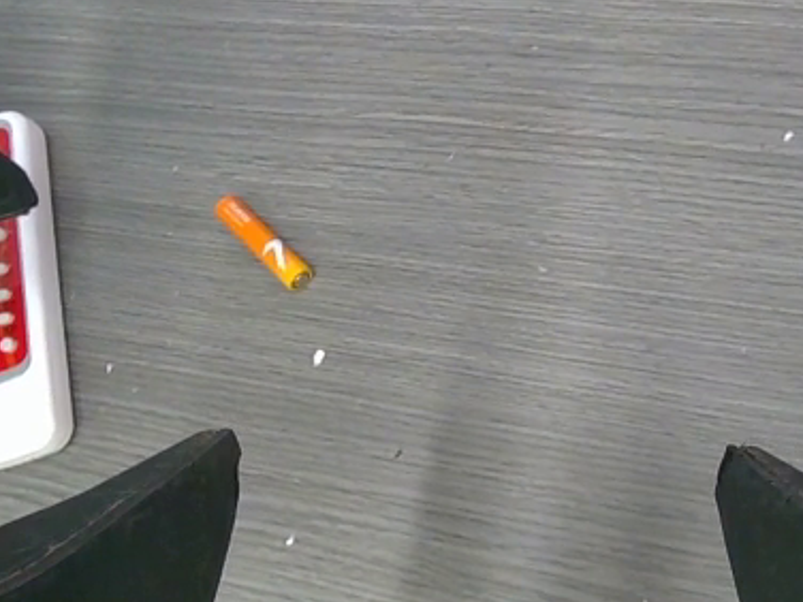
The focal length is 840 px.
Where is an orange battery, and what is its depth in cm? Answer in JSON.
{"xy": [285, 263], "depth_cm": 28.6}
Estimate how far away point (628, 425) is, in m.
0.263
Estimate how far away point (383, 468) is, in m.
0.275
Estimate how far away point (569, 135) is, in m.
0.286
